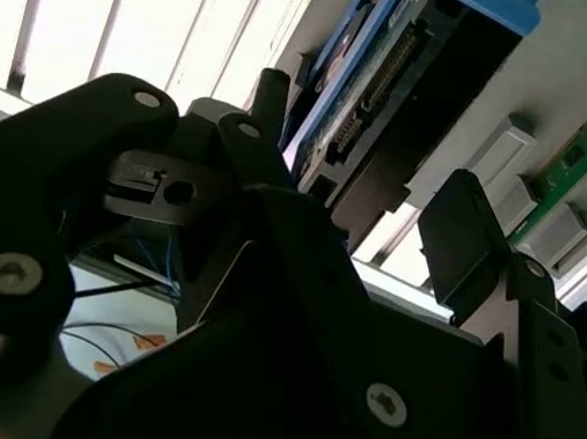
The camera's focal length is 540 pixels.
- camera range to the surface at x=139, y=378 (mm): 64
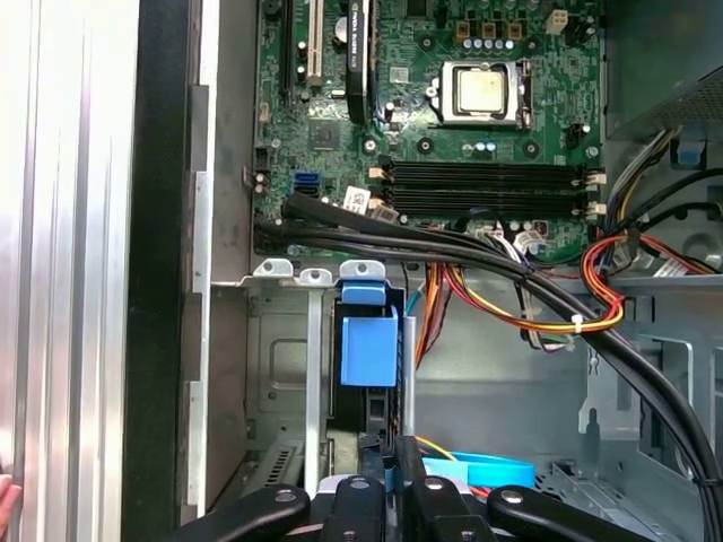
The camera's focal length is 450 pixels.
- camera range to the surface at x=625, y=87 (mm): 307
